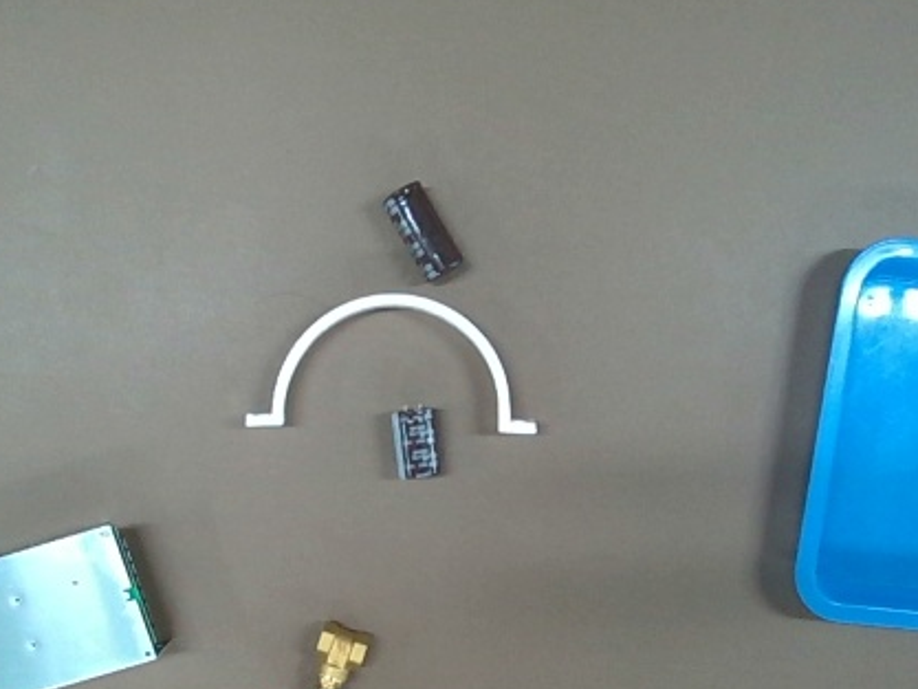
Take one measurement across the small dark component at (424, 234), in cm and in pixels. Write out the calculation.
Physical span ≈ 6.3 cm
Edge pixels: (398, 189), (447, 273)
Apparent span = √((447 - 398)² + (273 - 189)²) = 97 px
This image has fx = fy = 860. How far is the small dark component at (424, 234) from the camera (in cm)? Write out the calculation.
Distance from the camera = focal length · physical span / apparent span = 860 · 6.3 / 97 = 55.9 cm
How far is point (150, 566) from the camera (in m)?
0.615
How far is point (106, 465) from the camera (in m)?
0.606
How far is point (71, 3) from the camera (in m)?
0.567
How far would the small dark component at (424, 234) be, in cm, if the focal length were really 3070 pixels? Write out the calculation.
Distance from the camera = focal length · physical span / apparent span = 3070 · 6.3 / 97 = 199.4 cm
